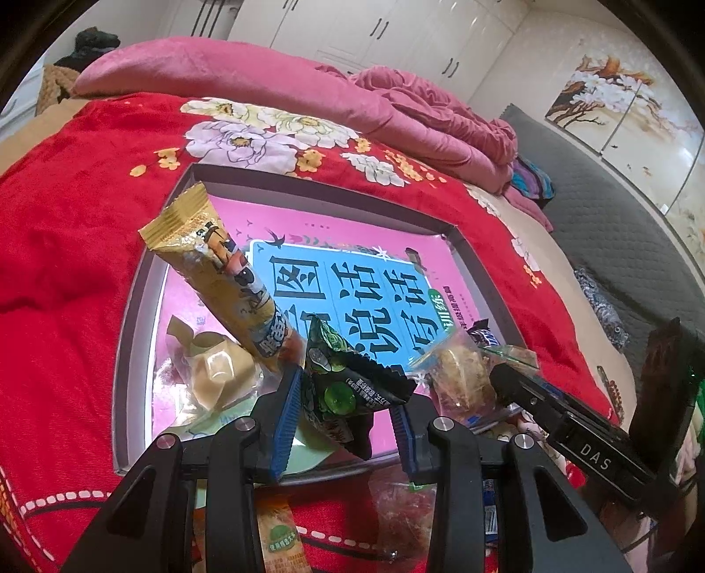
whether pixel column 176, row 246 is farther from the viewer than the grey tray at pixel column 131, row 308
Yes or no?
No.
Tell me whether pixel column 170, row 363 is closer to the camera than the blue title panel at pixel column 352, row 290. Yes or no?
Yes.
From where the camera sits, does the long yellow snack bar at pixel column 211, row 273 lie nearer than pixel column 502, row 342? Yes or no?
Yes.
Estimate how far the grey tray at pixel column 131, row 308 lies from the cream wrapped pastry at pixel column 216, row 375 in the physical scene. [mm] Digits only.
57
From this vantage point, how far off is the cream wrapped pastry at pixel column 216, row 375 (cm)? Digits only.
9.9
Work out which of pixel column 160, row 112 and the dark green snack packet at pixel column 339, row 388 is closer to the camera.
dark green snack packet at pixel column 339, row 388
